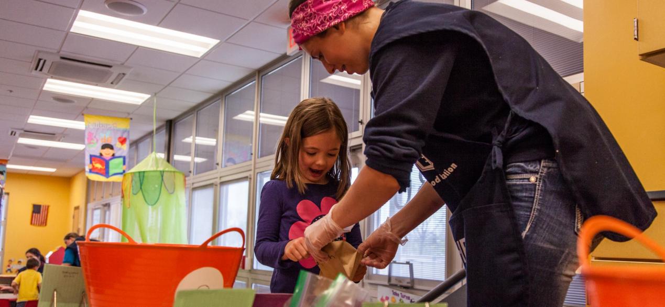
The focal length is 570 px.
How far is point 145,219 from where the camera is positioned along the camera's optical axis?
16.0 ft

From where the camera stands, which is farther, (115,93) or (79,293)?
(115,93)

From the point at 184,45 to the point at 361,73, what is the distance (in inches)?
171

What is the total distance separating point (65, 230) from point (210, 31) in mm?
12414

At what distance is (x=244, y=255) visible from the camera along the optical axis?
561 cm

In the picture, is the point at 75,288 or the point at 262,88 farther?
the point at 262,88

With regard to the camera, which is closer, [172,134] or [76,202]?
[172,134]

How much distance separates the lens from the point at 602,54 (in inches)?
74.2

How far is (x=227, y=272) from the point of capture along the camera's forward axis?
106 centimetres

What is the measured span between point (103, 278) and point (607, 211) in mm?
841

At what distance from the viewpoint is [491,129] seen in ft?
3.04

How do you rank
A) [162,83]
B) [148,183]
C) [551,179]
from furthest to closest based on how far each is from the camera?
[162,83]
[148,183]
[551,179]

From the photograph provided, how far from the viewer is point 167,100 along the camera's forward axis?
276 inches

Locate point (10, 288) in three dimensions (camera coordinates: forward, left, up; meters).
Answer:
(7.06, 3.99, -1.68)

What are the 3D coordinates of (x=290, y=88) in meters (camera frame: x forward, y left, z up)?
(5.27, 0.39, 0.60)

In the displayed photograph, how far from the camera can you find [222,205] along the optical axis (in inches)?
252

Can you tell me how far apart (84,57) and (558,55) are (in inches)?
174

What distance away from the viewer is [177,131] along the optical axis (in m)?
8.07

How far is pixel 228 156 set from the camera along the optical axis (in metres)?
6.41

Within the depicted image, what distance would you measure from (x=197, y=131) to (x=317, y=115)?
5.98 m

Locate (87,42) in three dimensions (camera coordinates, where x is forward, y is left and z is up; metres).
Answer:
(5.00, 2.14, 0.97)

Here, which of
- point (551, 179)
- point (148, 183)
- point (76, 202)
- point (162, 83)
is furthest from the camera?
point (76, 202)

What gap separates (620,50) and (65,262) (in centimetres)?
589
